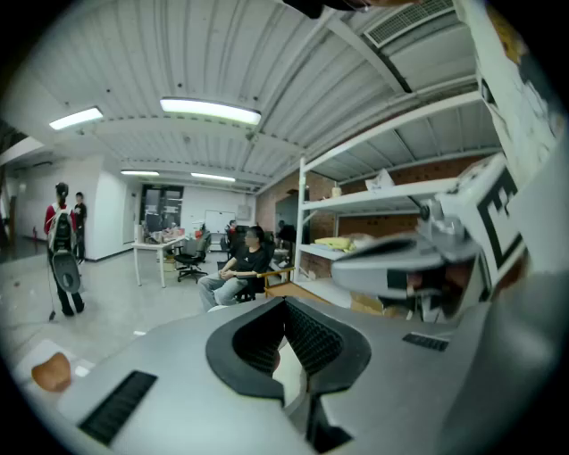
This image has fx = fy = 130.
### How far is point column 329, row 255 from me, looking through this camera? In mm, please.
Its depth is about 1073 mm.

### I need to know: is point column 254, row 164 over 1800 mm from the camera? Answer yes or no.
yes

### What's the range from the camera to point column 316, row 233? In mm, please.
Around 2322 mm.

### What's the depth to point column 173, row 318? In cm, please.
Estimated at 113.9 cm.

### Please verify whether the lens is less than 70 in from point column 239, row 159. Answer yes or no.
no

